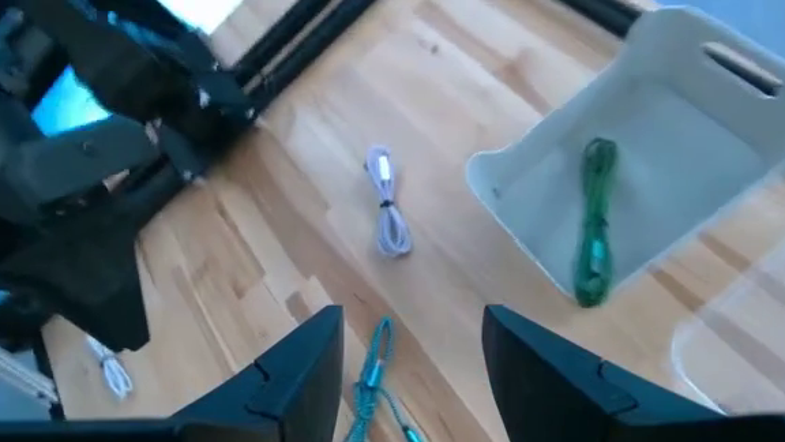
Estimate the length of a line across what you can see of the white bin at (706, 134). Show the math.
True span ≈ 13.6 cm
Opposite edges: (595, 81), (709, 218)
Span in pixels = √((709 - 595)² + (218 - 81)²) = 178 px
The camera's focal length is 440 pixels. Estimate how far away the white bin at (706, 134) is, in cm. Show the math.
Depth = focal length × true span / span in pixels = 440 × 13.6 / 178 = 33.6 cm
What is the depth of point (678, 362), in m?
0.318
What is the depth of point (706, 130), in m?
0.346
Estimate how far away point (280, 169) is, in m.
0.510
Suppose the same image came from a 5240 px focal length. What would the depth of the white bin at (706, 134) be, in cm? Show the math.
Depth = focal length × true span / span in pixels = 5240 × 13.6 / 178 = 400.4 cm
